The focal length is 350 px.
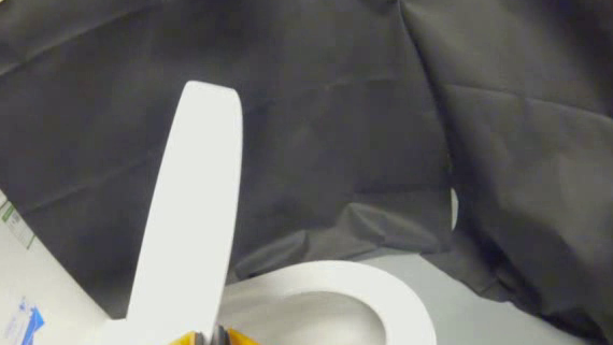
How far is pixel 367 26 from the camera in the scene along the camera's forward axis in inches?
34.24

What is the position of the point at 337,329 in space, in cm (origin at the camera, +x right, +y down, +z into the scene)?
(6.2, 27.0, 48.2)

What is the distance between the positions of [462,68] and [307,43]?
413 mm

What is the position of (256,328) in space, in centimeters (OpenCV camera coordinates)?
(-6.7, 28.4, 49.7)

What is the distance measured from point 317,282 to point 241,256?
0.67m

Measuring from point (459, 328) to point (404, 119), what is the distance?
0.69 metres

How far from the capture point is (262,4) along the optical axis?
797 millimetres

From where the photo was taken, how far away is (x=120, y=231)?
0.92 metres

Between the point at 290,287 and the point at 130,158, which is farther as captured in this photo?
the point at 130,158

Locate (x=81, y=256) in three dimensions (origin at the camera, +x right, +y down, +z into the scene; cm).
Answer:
(-69.9, 30.5, 89.5)

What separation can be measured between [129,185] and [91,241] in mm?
259

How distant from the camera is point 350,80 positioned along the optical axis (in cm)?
93.8

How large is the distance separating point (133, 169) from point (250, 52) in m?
0.48

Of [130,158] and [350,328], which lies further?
[130,158]

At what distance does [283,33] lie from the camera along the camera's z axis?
2.791ft

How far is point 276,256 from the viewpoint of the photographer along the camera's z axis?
1.13 meters

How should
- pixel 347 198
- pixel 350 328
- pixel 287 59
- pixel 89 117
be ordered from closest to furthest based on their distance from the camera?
pixel 350 328, pixel 89 117, pixel 287 59, pixel 347 198

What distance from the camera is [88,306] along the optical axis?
0.45 m

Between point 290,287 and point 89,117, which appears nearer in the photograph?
point 290,287

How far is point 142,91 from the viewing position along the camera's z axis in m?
0.78

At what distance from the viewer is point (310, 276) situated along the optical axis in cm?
49.9

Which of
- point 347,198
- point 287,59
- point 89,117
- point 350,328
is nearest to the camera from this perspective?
point 350,328

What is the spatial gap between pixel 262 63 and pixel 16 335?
85.7cm
